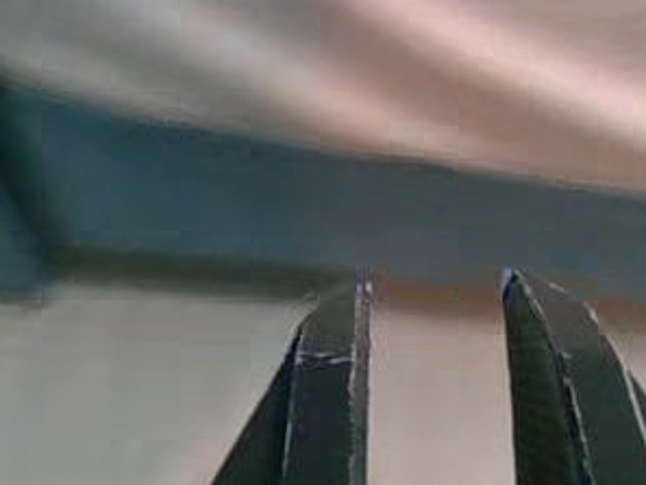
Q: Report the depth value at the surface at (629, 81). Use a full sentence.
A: The surface at (629, 81) has a depth from the camera of 15.1 inches.
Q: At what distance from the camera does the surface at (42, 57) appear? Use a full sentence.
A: From the viewpoint of this photo, the surface at (42, 57) is 16.2 inches away.
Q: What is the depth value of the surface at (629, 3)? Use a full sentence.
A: Measured from the camera, the surface at (629, 3) is 14.1 inches away.
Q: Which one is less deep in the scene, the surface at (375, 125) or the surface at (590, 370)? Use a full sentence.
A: Measured from the camera, the closer of the surface at (375, 125) and the surface at (590, 370) is the surface at (590, 370).
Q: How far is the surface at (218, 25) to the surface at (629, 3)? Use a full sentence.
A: Going straight from the surface at (218, 25) to the surface at (629, 3) covers 6.9 inches.
